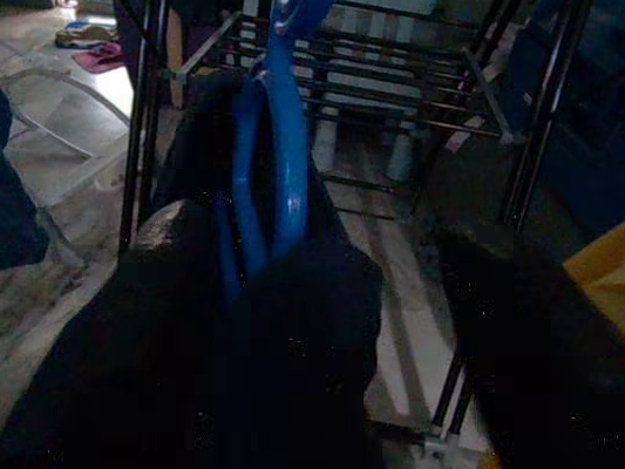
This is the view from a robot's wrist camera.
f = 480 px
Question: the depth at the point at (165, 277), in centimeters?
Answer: The point at (165, 277) sits about 7.1 centimeters away.

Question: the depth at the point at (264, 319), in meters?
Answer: Depth: 0.082 meters.

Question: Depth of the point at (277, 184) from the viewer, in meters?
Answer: Looks like 0.105 meters.

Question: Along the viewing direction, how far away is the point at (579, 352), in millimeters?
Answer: Depth: 65 millimeters.

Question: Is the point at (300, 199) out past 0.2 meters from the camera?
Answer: no

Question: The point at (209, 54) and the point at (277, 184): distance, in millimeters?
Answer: 770 millimeters

